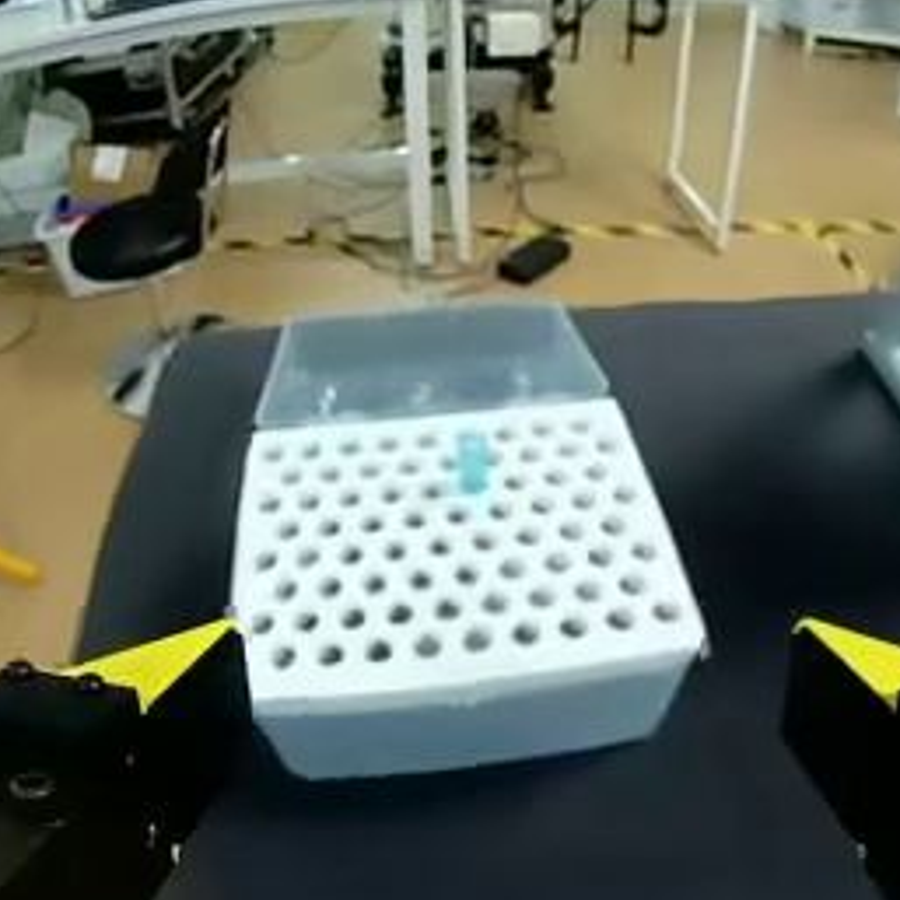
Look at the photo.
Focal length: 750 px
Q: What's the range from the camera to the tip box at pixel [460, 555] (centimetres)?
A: 21.0
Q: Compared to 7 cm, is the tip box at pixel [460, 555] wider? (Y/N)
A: Y.
